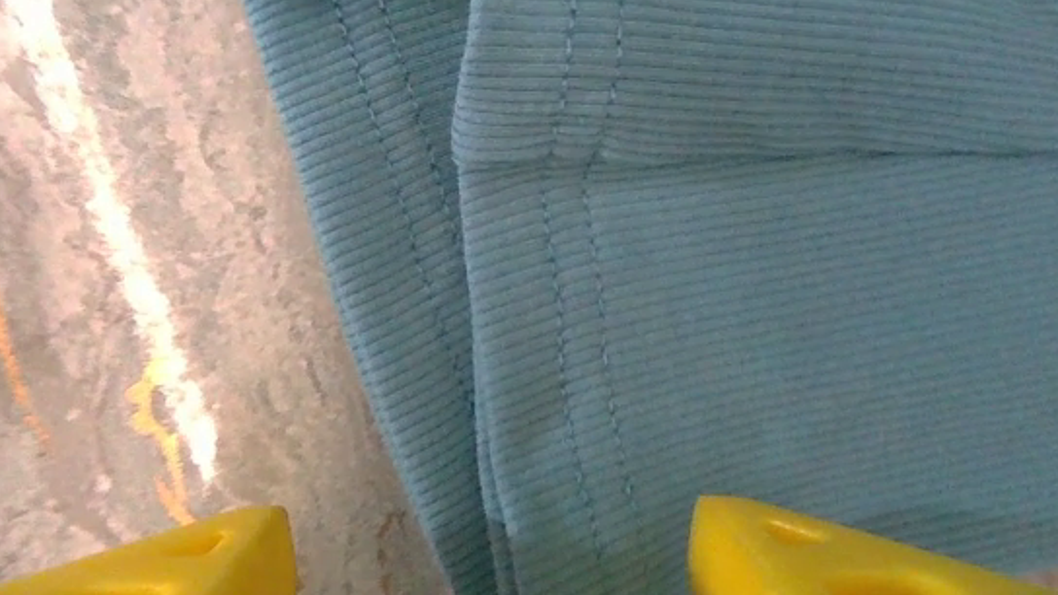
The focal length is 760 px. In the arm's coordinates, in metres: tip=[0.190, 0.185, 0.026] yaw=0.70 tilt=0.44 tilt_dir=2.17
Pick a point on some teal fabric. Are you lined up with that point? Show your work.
Teal fabric: pixel (691, 94)
Spot straight below the gripper: (491, 525)
Error right in the image ~ 0.026 m
Error up in the image ~ 0.054 m
Image right, in the arm's axes = (cos(yaw), sin(yaw)) = (cos(0.70), sin(0.70)) = (0.765, 0.644)
Image up, in the arm's axes = (-sin(yaw), cos(yaw)) = (-0.644, 0.765)
Move = error right * image right + error up * image up = 0.026 * (0.765, 0.644) + 0.054 * (-0.644, 0.765) = (-0.015, 0.058) m
Target = tip + move = (0.190, 0.185) + (-0.015, 0.058) = (0.175, 0.243) m
Distance to move = sqrt((-0.015)**2 + 0.058**2) = 0.060 m
Lined up (within 0.02 m)? 0.060 >= 0.02, so no
